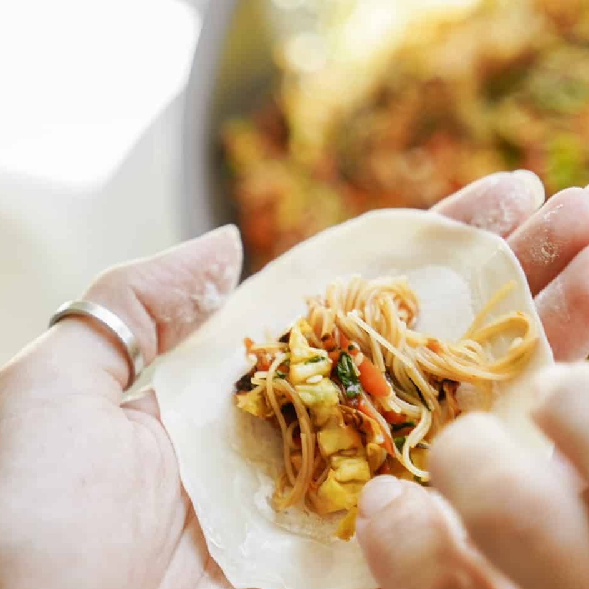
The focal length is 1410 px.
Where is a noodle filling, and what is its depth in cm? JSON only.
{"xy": [369, 389], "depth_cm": 31.9}
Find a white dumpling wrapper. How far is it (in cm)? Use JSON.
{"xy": [254, 448], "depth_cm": 33.7}
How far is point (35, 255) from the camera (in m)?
0.434
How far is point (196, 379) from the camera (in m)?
0.338
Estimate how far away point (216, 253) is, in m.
0.327
